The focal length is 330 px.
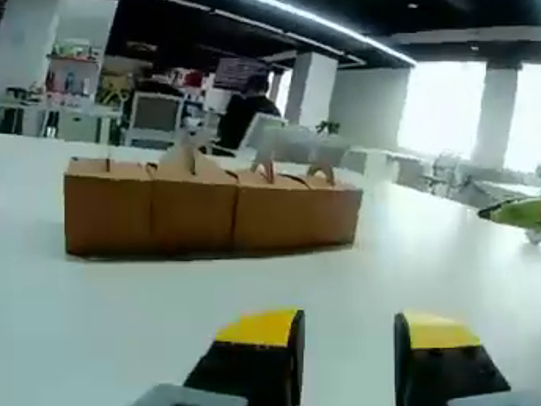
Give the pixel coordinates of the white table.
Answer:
[49,339]

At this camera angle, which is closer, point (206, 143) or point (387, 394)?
point (387, 394)

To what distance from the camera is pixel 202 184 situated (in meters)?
0.360

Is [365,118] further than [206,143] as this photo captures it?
Yes

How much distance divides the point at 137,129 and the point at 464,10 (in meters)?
3.707

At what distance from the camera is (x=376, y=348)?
0.240 meters

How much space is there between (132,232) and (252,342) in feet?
0.903

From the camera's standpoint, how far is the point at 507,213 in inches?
9.63

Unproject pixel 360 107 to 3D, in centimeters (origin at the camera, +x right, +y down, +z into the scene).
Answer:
(154.1, -163.9, 541.3)

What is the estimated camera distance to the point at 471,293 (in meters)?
0.343

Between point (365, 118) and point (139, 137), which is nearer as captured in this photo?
point (139, 137)

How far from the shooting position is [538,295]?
1.077 feet

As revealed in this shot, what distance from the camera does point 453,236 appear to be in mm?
589

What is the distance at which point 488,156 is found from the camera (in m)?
3.832

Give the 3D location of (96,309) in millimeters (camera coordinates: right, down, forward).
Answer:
(-143, 87, 233)

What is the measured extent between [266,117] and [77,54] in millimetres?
2521

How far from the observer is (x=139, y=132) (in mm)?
2553

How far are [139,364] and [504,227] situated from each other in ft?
2.859
